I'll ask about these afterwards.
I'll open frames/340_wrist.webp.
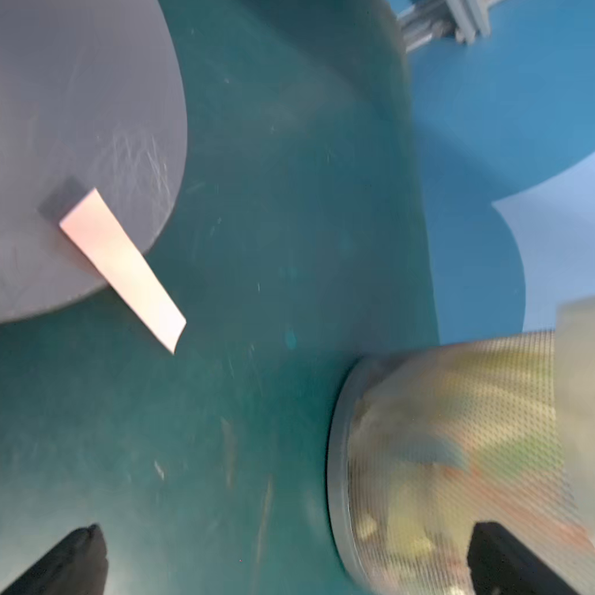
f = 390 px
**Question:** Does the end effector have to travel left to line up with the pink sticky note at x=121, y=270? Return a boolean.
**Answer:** True

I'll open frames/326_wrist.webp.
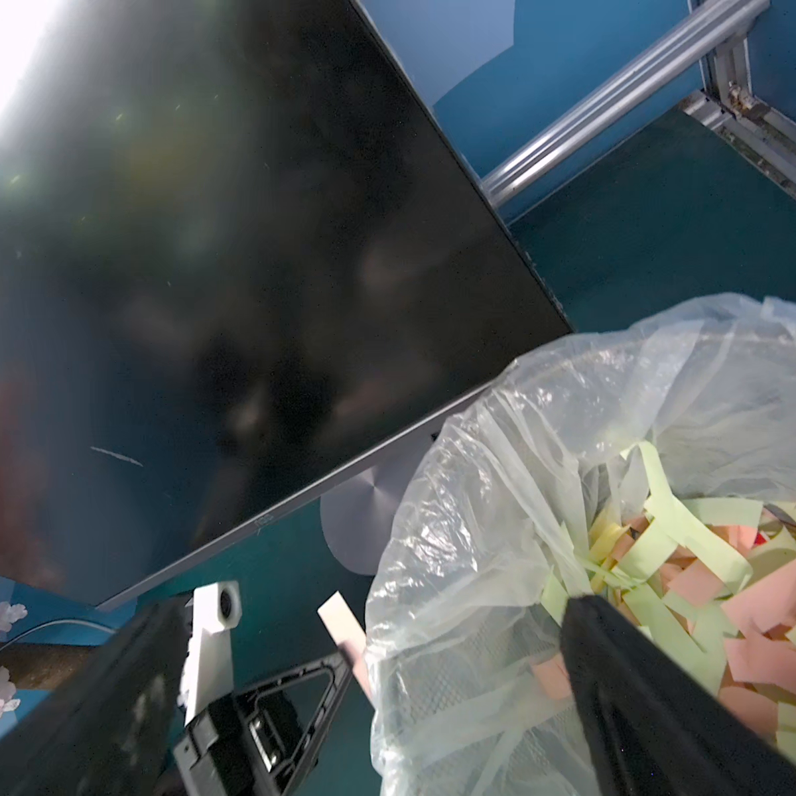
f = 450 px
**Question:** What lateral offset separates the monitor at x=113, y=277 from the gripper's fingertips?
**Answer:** 14.1 centimeters left.

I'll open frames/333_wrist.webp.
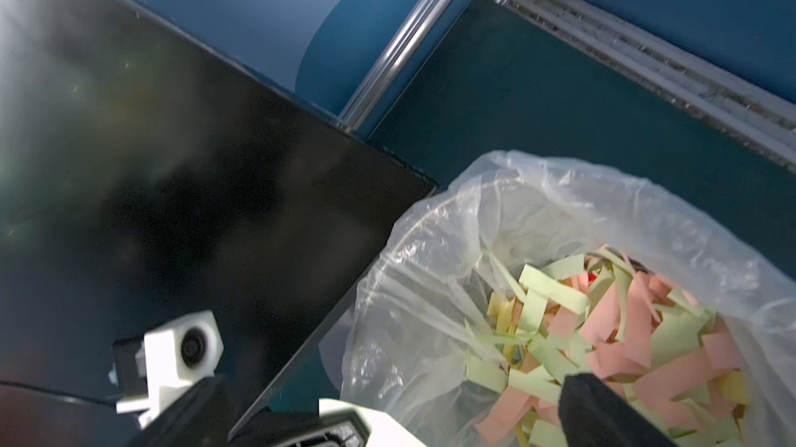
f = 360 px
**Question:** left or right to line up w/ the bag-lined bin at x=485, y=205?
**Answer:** Right.

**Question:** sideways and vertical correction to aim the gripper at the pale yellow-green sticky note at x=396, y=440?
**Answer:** 0.4 centimeters right, 9.9 centimeters down.

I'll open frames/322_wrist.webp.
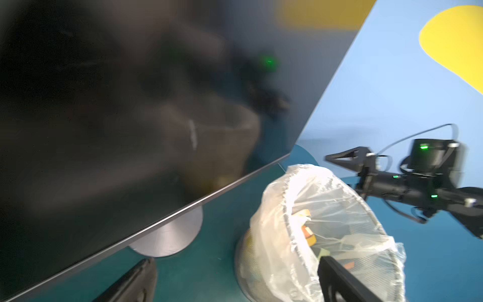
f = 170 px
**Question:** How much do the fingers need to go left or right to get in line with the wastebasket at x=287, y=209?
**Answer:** 7.0 centimeters right.

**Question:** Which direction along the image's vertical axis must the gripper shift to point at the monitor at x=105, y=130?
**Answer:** Up.

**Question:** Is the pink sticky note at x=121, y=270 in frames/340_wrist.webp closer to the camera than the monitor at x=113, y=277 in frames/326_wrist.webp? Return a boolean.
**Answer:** True

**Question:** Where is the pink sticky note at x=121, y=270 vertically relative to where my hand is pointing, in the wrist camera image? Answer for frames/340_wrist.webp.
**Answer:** 2.7 centimeters up.

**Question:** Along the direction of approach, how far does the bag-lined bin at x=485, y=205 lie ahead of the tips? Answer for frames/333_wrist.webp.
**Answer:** 13.5 centimeters.

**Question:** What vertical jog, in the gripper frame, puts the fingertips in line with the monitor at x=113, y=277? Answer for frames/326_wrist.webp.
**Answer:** 2.4 centimeters up.

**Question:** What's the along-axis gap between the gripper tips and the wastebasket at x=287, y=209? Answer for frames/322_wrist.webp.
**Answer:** 12.5 centimeters.

